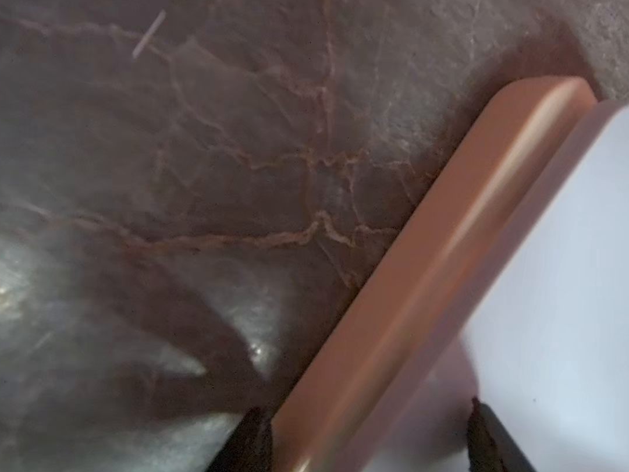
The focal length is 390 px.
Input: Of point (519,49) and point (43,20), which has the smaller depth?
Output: point (43,20)
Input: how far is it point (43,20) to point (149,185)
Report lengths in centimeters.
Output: 3.1 cm
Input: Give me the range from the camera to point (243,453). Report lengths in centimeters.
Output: 8.5 cm
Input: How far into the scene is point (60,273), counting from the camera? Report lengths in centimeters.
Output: 8.6 cm
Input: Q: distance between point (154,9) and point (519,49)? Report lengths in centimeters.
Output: 9.4 cm
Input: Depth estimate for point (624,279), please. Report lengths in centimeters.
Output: 9.8 cm
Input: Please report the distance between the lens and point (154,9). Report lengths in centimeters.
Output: 7.6 cm
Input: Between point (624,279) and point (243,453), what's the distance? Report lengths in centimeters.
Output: 10.4 cm
